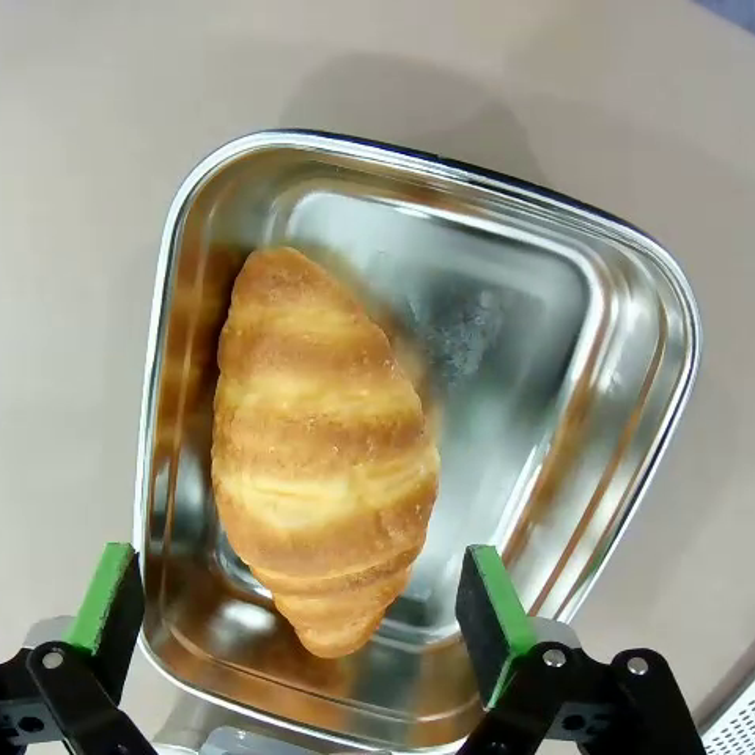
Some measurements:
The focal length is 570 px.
Depth of the small steel container at [543, 321] from the viewer? Roughly is fine.
162mm

Quick one: is the golden croissant-shaped bread at [326, 460] under 80mm wide?
yes

What's the spatial distance between the small steel container at [543, 321] and the golden croissant-shaped bread at [326, 460]? Roughly is fine.
79mm

